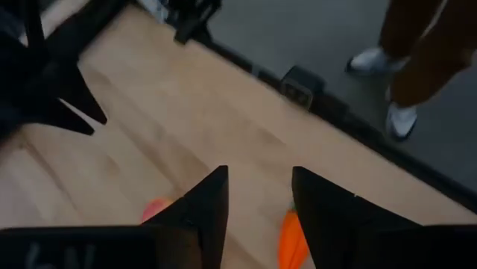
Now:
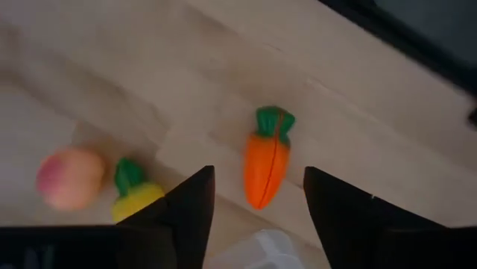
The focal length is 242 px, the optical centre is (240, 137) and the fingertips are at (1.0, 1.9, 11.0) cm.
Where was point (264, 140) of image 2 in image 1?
[294, 221]
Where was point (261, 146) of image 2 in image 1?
[291, 225]
